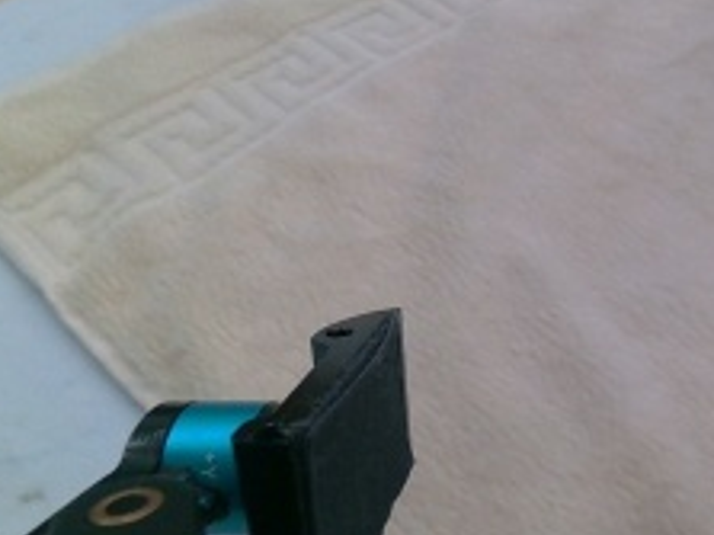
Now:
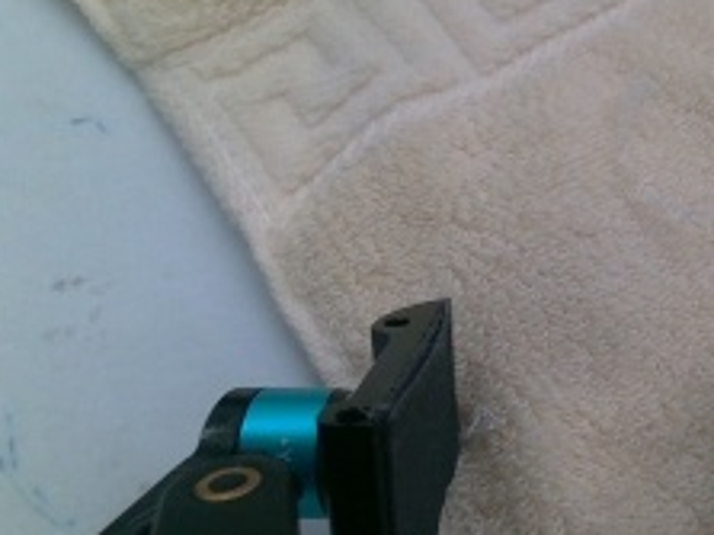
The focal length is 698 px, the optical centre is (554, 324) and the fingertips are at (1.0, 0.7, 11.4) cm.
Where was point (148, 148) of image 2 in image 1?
out of view
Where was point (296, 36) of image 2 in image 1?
[70, 179]
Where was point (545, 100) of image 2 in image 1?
[221, 189]
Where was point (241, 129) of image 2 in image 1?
[36, 235]
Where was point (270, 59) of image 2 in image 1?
[53, 194]
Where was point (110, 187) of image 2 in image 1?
out of view
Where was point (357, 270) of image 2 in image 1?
[107, 294]
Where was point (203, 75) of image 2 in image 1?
[10, 210]
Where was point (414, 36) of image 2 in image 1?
[142, 167]
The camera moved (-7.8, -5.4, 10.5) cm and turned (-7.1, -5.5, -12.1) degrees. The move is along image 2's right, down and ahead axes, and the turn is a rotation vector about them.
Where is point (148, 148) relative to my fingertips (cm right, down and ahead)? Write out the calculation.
Match in image 1: out of view, so can't triangulate
Depth by eye ≈ 12.9 cm
Right of the camera = (x - centre x) × depth / focal length = (148 - 554) × 12.9 / 698 = -7.5 cm
Down from the camera = (y - centre y) × depth / focal length = (148 - 324) × 12.9 / 698 = -3.3 cm
Offset = (right, down, depth) - fingertips = (-7.5, -3.3, 12.9) - (1.0, 0.7, 11.4) = (-8.5, -4.0, 1.5) cm
Between the fingers? no
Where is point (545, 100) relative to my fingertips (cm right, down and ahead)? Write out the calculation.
Match in image 1: (221, 189)
Lens distortion: small
Without the rotation = (221, 189) rotated by (7.1, 5.5, 12.1) degrees = (333, 43)
Shift in x = 333 - 545 = -212 px
Pixels from centre = 333 - 554 = -221 px
Depth = (focal length × move right - pixels from centre × move ahead) / shift = (698 × (-7.8) - (-221) × 10.5) / (-212) = (-5444.4 - (-2320.5)) / (-212) = -3123.9 / (-212) = 14.7 cm
Right of the camera = (x - centre x) × depth / focal length = (545 - 554) × 14.7 / 698 = -0.2 cm
Down from the camera = (y - centre y) × depth / focal length = (100 - 324) × 14.7 / 698 = -4.7 cm
Offset = (right, down, depth) - fingertips = (-0.2, -4.7, 14.7) - (1.0, 0.7, 11.4) = (-1.2, -5.4, 3.3) cm
Between the fingers? no
